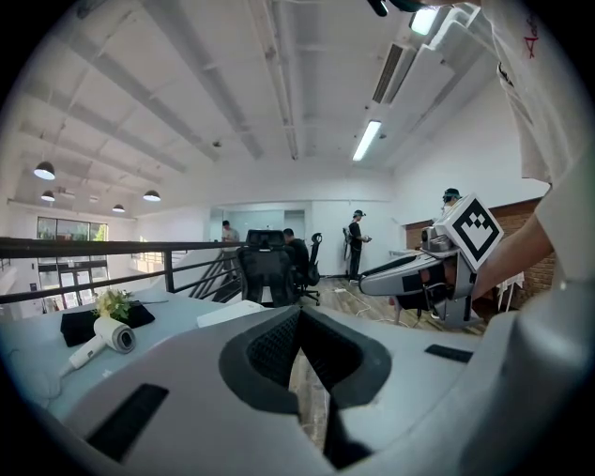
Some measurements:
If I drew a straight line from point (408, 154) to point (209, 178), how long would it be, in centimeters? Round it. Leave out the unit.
592
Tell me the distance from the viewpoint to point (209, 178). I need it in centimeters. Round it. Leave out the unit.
403
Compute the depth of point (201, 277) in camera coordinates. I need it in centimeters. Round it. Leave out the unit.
288
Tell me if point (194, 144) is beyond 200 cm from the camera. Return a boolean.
true
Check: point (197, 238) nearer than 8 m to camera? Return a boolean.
true
